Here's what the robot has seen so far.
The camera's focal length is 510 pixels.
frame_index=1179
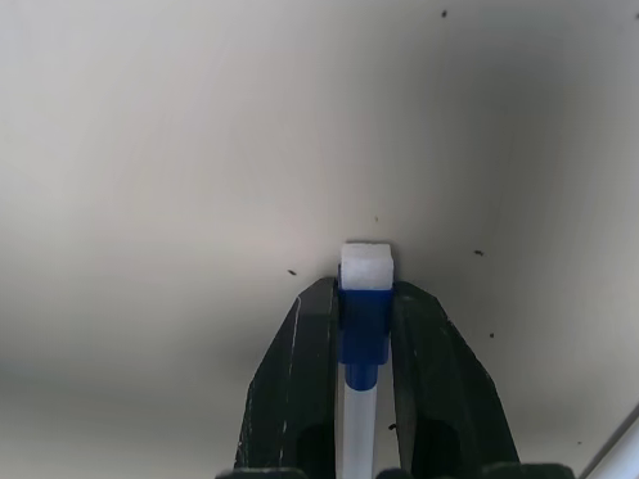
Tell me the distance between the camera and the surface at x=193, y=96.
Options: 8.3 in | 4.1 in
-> 4.1 in
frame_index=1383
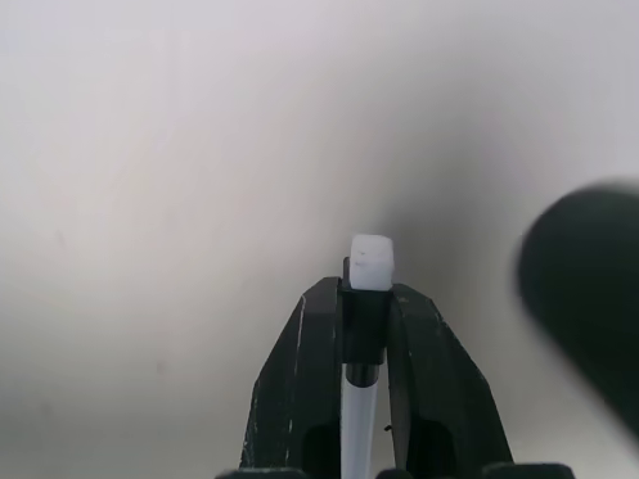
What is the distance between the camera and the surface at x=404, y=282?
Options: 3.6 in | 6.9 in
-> 6.9 in
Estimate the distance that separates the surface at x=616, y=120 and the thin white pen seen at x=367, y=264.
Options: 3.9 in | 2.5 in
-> 3.9 in
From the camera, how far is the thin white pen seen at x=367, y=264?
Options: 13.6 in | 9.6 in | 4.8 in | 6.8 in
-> 4.8 in
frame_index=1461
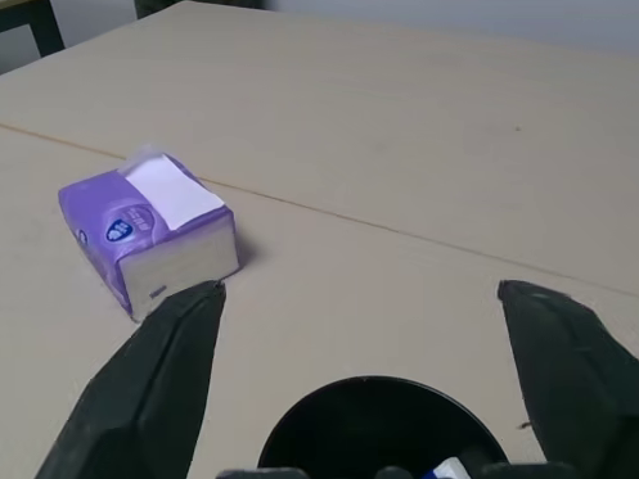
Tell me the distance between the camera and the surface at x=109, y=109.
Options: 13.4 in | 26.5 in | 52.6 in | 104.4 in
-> 26.5 in
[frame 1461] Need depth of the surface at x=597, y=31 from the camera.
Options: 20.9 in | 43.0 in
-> 43.0 in
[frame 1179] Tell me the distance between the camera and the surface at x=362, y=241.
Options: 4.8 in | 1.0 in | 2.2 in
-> 4.8 in
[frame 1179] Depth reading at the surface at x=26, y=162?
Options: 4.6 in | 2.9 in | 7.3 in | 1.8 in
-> 4.6 in
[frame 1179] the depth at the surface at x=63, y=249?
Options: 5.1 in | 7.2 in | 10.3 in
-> 5.1 in
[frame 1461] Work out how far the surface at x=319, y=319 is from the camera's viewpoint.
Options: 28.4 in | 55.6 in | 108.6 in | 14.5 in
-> 14.5 in
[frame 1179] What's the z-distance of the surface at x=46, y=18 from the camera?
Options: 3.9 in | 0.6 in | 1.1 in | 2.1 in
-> 3.9 in
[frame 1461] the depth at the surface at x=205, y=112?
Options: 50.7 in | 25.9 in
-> 25.9 in
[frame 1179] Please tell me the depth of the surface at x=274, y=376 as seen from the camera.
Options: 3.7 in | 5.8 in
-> 3.7 in
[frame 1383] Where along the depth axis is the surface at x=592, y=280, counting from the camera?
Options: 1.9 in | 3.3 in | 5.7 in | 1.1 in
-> 5.7 in
